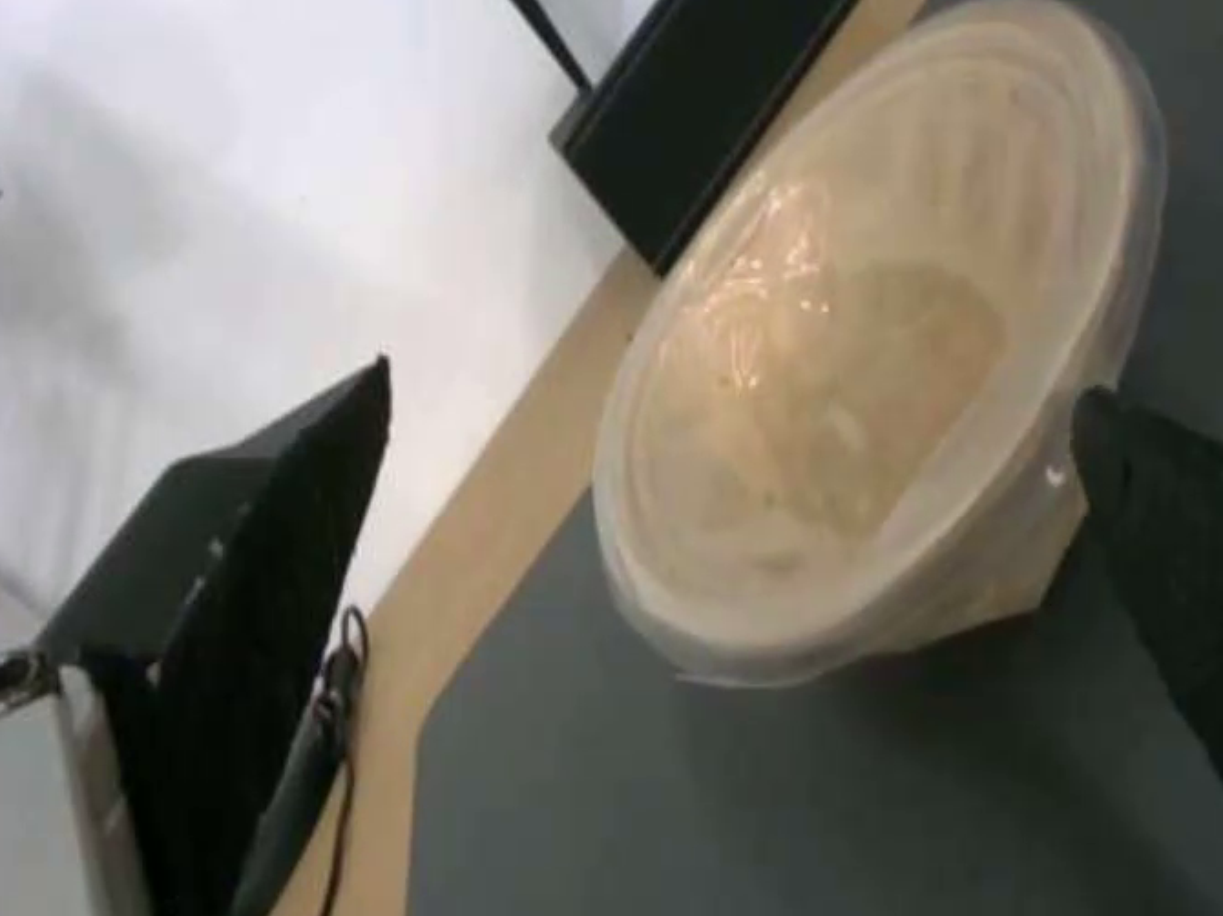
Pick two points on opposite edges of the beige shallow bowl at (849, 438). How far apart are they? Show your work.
Actual size ≈ 15.1 cm
Endpoints: (777, 682), (979, 1)
Apparent size = √((979 − 777)² + (682 − 1)²) = 710 px
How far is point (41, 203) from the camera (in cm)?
65.8
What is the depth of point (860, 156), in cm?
28.3
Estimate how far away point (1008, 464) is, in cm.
13.9
